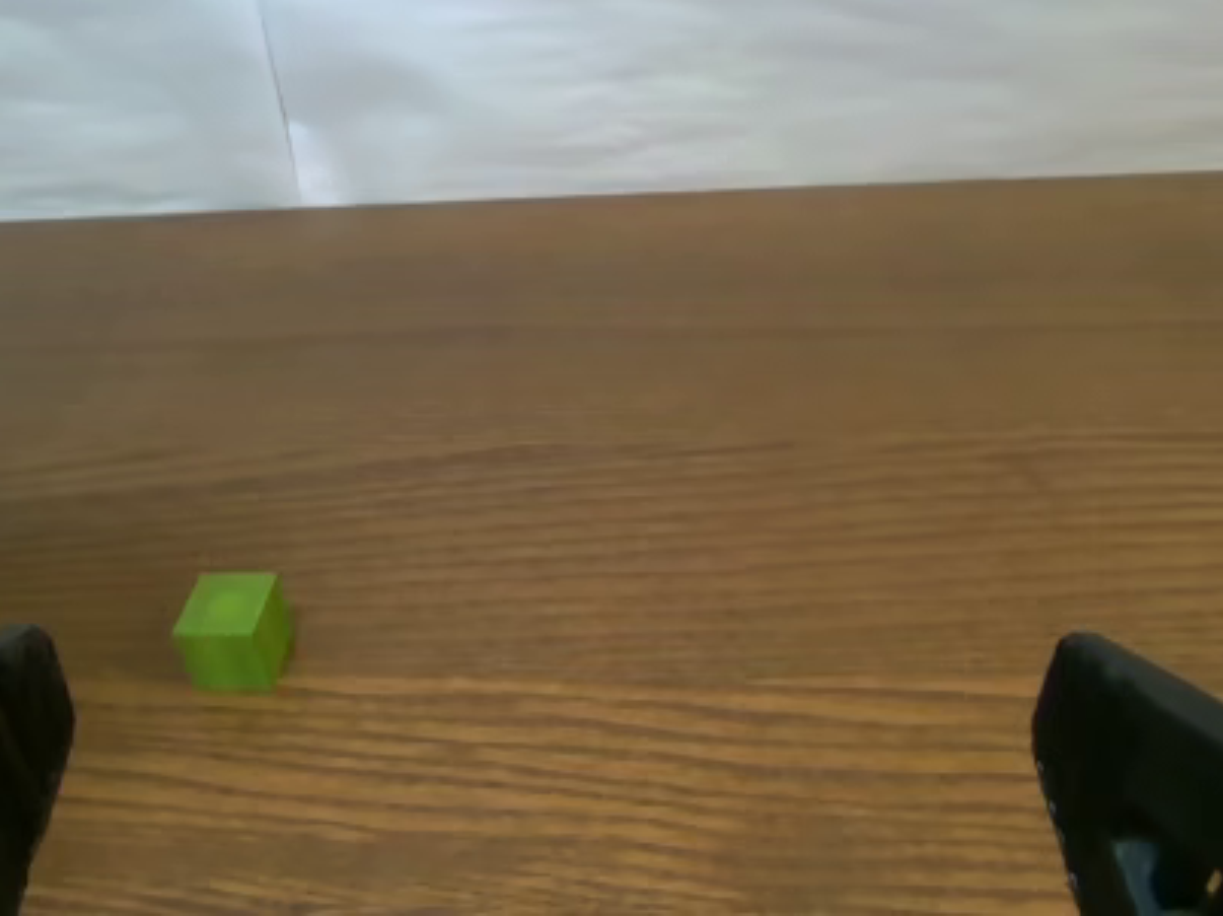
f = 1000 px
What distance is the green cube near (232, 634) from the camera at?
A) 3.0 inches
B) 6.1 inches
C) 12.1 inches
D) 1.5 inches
C
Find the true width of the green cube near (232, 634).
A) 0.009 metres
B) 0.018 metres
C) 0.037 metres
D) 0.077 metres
C
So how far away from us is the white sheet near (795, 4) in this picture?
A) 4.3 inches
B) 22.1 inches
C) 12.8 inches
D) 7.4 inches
B
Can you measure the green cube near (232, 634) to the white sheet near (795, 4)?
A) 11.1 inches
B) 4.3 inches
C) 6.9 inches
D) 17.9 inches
D
